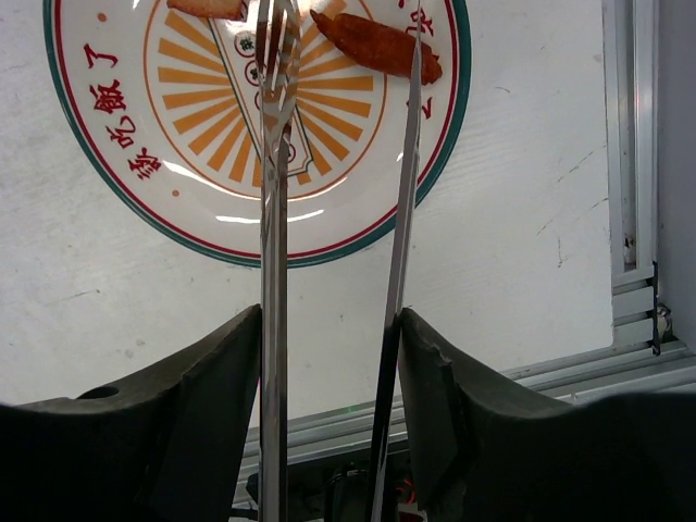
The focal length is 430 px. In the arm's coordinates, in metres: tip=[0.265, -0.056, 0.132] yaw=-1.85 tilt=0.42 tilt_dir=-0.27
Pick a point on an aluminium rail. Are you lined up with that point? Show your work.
Aluminium rail: at (631, 218)
Spot straight below the gripper: (339, 210)
Offset right in the picture ≈ 0.197 m
Offset up in the picture ≈ -0.015 m
Picture right, in the arm's axes = (cos(yaw), sin(yaw)) = (cos(-1.85), sin(-1.85)) = (-0.276, -0.961)
Picture up, in the arm's axes = (-sin(yaw), cos(yaw)) = (0.961, -0.276)
Move = offset right × picture right + offset up × picture up = 0.197 × (-0.276, -0.961) + (-0.015) × (0.961, -0.276) = (-0.069, -0.185) m
Goal = tip + move = (0.265, -0.056) + (-0.069, -0.185) = (0.196, -0.241) m
Length of the move = √((-0.069)² + (-0.185)²) = 0.197 m
Lined up (within 0.02 m)? 0.197 ≥ 0.02, so no
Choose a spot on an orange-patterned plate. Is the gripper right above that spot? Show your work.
Orange-patterned plate: at (143, 185)
Spot straight below the gripper: (339, 210)
Offset right in the picture ≈ -0.109 m
Offset up in the picture ≈ 0.016 m
Picture right, in the arm's axes = (cos(yaw), sin(yaw)) = (cos(-1.85), sin(-1.85)) = (-0.276, -0.961)
Picture up, in the arm's axes = (-sin(yaw), cos(yaw)) = (0.961, -0.276)
Move = offset right × picture right + offset up × picture up = -0.109 × (-0.276, -0.961) + 0.016 × (0.961, -0.276) = (0.045, 0.100) m
Goal = tip + move = (0.265, -0.056) + (0.045, 0.100) = (0.310, 0.044) m
Length of the move = √(0.045² + 0.100²) = 0.110 m
Lined up (within 0.02 m)? 0.110 ≥ 0.02, so no
